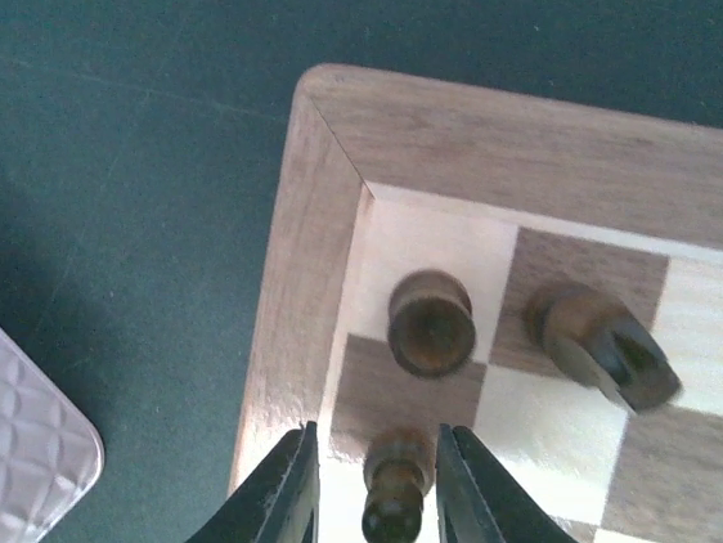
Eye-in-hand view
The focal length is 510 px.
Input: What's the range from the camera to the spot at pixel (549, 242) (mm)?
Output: Roughly 103 mm from the viewpoint.
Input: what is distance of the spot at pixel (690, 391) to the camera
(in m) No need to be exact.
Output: Somewhere near 0.10 m.
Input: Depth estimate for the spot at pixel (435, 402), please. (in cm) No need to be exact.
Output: I'd estimate 11 cm.
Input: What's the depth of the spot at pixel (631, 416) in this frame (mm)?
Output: 104 mm.
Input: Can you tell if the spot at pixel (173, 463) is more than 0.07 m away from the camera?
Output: yes
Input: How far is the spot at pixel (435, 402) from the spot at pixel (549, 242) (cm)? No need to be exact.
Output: Just about 4 cm.
